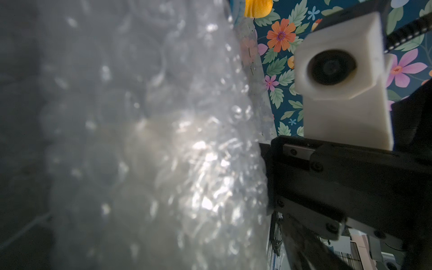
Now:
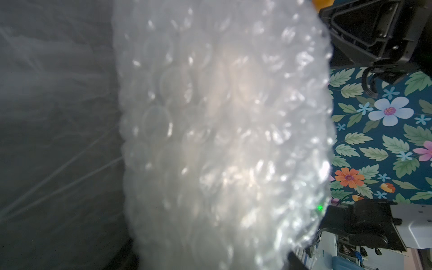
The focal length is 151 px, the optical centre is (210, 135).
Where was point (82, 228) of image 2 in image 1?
out of view
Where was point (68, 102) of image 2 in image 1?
out of view
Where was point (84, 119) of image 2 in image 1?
out of view
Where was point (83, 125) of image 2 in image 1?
out of view
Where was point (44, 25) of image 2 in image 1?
out of view
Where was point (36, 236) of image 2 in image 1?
out of view
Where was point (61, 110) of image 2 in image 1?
out of view
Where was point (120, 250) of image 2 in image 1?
out of view
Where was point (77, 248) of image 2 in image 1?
out of view
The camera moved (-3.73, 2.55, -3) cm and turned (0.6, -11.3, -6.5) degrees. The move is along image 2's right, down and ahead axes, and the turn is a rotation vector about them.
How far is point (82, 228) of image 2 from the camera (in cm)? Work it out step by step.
In image 1: out of view, so can't triangulate
Depth by eye ~ 7.0 cm
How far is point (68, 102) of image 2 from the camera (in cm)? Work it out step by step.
In image 1: out of view, so can't triangulate
Depth by eye ~ 6.6 cm
